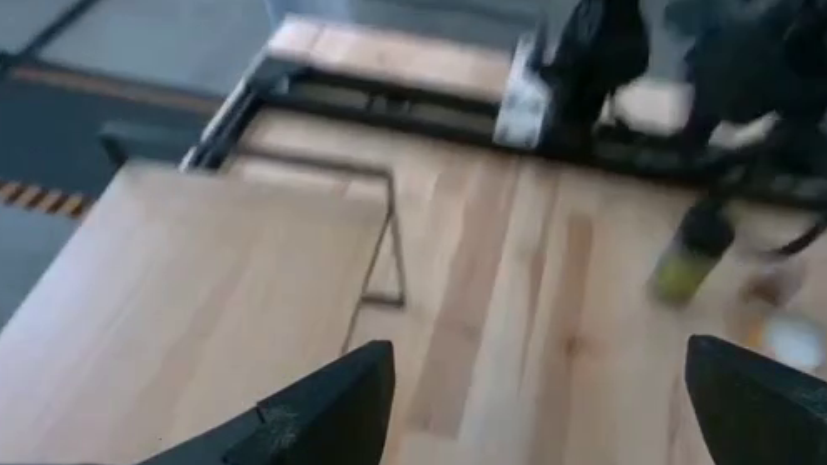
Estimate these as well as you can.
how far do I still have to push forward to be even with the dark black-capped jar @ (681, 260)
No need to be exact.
35 cm
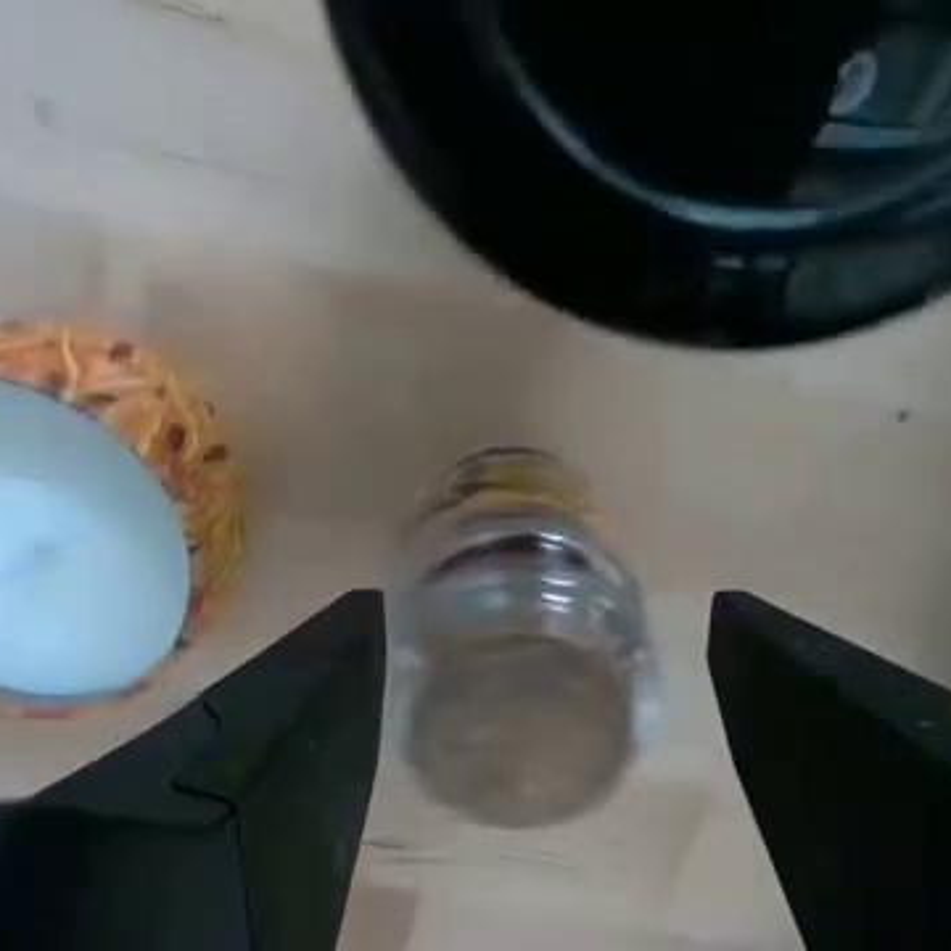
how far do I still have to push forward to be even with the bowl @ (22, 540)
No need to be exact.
2 cm
